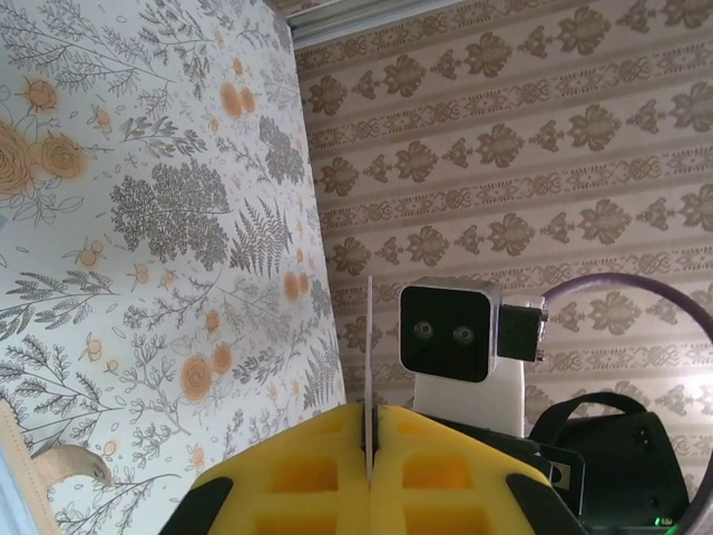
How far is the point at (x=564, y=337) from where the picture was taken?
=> About 67.8 centimetres
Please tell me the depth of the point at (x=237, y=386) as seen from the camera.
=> About 43.8 centimetres
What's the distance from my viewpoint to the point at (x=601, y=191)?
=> About 64.2 centimetres
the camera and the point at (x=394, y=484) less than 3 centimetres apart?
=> No
